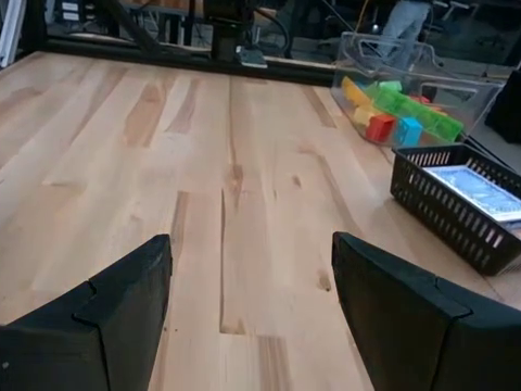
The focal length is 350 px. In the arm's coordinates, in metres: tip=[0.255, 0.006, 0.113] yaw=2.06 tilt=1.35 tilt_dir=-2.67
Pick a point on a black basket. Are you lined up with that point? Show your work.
Black basket: at (444, 212)
Where the gripper would land, going straight down: below the image
Gap right in the image ~ 0.207 m
Gap up in the image ~ 0.187 m
Image right, in the arm's axes = (cos(yaw), sin(yaw)) = (cos(2.06), sin(2.06)) = (-0.470, 0.883)
Image up, in the arm's axes = (-sin(yaw), cos(yaw)) = (-0.883, -0.470)
Move = gap right * image right + gap up * image up = 0.207 * (-0.470, 0.883) + 0.187 * (-0.883, -0.470) = (-0.262, 0.095) m
Goal = tip + move = (0.255, 0.006) + (-0.262, 0.095) = (-0.007, 0.101) m
Distance to move = sqrt((-0.262)**2 + 0.095**2) = 0.279 m
Lined up (within 0.02 m)? 0.279 >= 0.02, so no
